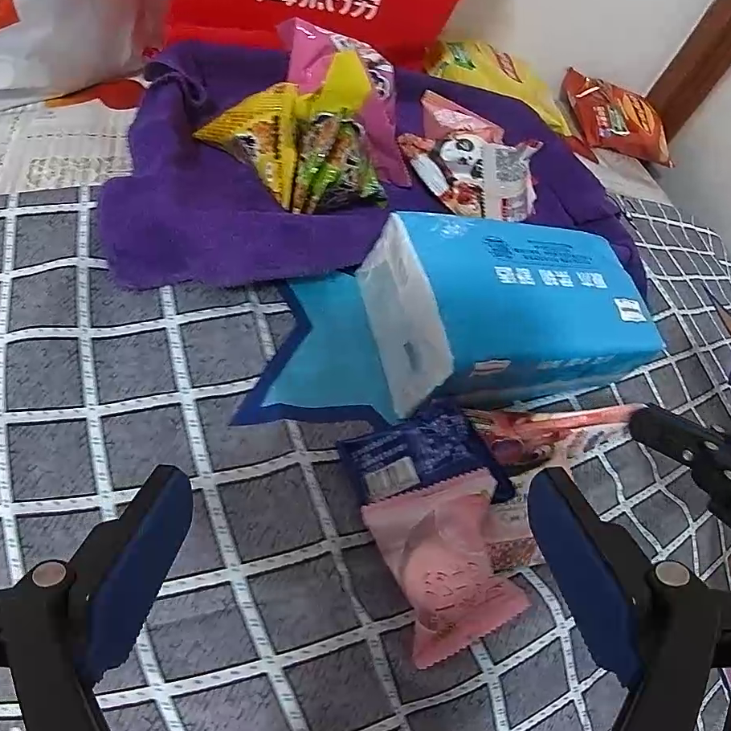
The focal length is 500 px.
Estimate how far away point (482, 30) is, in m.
0.476
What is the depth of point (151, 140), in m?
0.236
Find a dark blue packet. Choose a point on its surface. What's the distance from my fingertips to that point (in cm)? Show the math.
Where the fingertips would meet: at (359, 468), depth ≈ 13.1 cm
Dark blue packet: at (433, 447), depth ≈ 20.4 cm
Ahead = object depth - fingertip depth = 20.4 - 13.1 = 7.3 cm
Right of the fingertips ≈ 3.1 cm
Down from the fingertips ≈ 1.1 cm
Straight-line distance = √(ahead² + right² + down²) = √(7.3² + 3.1² + 1.1²) = 8.0 cm
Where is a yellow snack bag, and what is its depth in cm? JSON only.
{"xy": [473, 63], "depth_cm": 42.5}
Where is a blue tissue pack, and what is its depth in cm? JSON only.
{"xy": [482, 313], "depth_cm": 20.6}
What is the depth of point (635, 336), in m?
0.239
